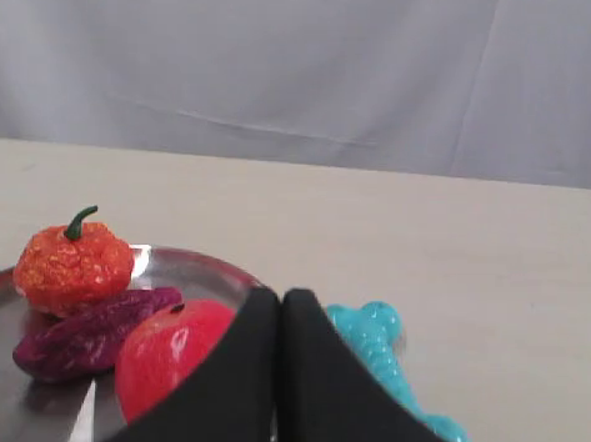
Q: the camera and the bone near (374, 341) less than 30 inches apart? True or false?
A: true
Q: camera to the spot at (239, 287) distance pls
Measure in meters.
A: 0.467 meters
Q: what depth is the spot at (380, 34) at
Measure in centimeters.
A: 91.0 centimeters
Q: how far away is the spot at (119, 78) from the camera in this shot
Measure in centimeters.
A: 97.1 centimeters
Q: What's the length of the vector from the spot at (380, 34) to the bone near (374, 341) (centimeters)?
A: 63.3 centimeters
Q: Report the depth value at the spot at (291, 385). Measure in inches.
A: 3.6 inches
